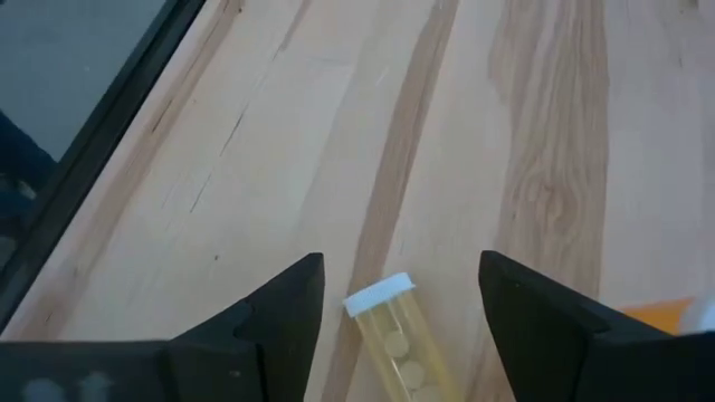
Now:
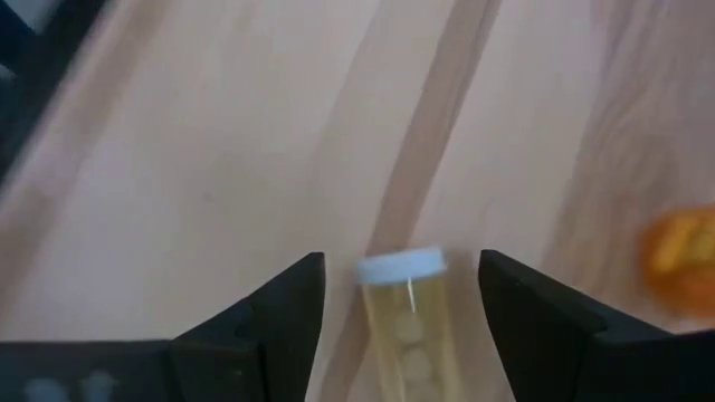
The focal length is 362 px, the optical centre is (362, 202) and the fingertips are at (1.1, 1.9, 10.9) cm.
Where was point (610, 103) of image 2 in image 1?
[520, 160]
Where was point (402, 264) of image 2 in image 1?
[380, 292]
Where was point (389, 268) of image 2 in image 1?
[370, 297]
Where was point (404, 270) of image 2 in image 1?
[384, 296]
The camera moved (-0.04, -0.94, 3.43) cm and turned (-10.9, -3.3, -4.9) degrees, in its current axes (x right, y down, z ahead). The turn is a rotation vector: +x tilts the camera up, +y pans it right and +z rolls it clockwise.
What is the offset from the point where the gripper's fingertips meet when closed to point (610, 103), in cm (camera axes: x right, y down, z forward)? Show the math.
Same point in image 1: (520, 160)
Lens distortion: small
With the camera's turn undone = (520, 160) rotated by (10.9, 3.3, 4.9) degrees = (559, 101)
Shift in x = 559 − 610 = -51 px
Pixels from centre = 559 − 362 = 197 px
Depth = (focal length × move right − pixels from centre × move ahead) / shift = (362 × (-0.04) − 197 × 3.43) / (-51) = (-14.48 − 675.71) / (-51) = -690.19 / (-51) = 13.5 cm
Right of the camera ≈ 9.4 cm
Down from the camera ≈ -3.8 cm
Offset = (right, down, depth) − fingertips = (9.4, -3.8, 13.5) − (1.1, 1.9, 10.9) = (8.3, -5.7, 2.6) cm
Between the fingers? no
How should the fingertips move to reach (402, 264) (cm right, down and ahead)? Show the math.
Same point in image 1: (380, 292)
Lens distortion: small
With the camera's turn undone = (380, 292) rotated by (10.9, 3.3, 4.9) degrees = (396, 224)
Shift in y = 224 − 264 = -40 px
Pixels from centre = 224 − 202 = 22 px
Depth = (focal length × move down − pixels from centre × move ahead) / shift = (362 × (-0.94) − 22 × 3.43) / (-40) = (-340.28 − 75.46) / (-40) = -415.74 / (-40) = 10.4 cm
Right of the camera = (x − centre x) × depth / focal length = (402 − 362) × 10.4 / 362 = 1.1 cm
Down from the camera = (y − centre y) × depth / focal length = (264 − 202) × 10.4 / 362 = 1.8 cm
Offset = (right, down, depth) − fingertips = (1.1, 1.8, 10.4) − (1.1, 1.9, 10.9) = (0.0, -0.1, -0.5) cm
Between the fingers? yes
